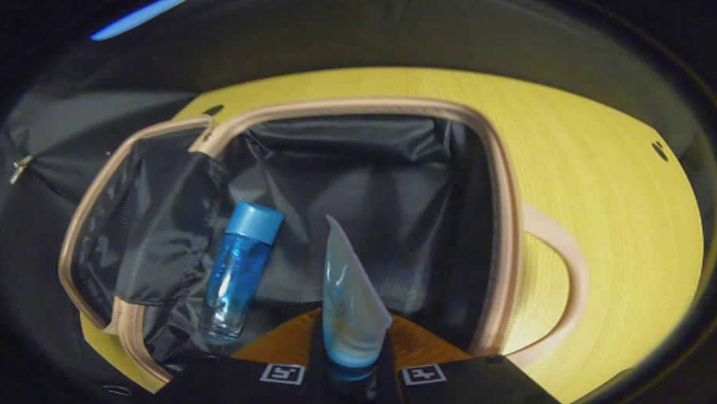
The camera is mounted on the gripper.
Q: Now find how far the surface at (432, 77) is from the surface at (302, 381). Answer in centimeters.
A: 41.1
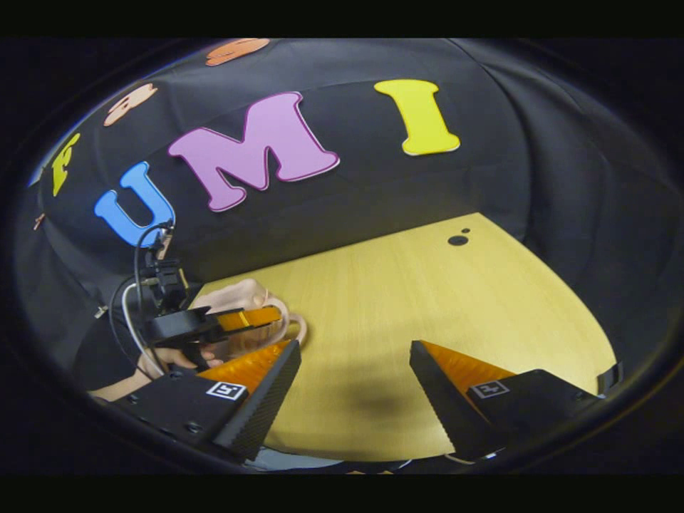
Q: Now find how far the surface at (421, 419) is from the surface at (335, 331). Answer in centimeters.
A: 27.1
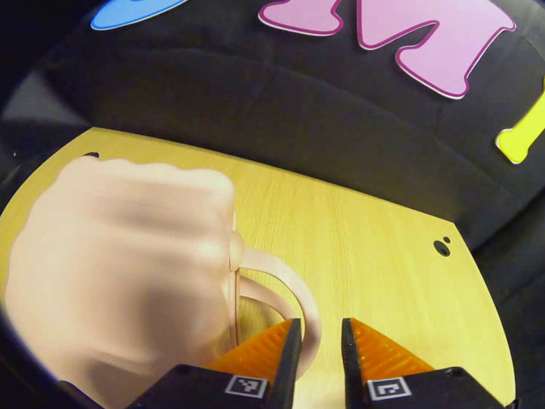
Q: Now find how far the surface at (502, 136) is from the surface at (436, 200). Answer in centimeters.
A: 26.7
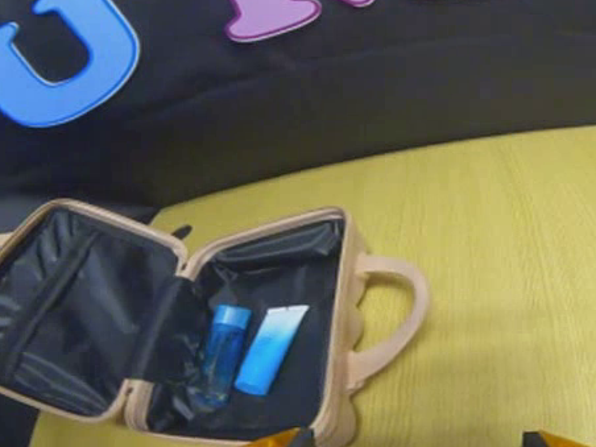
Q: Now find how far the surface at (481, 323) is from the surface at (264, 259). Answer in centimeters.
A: 25.5
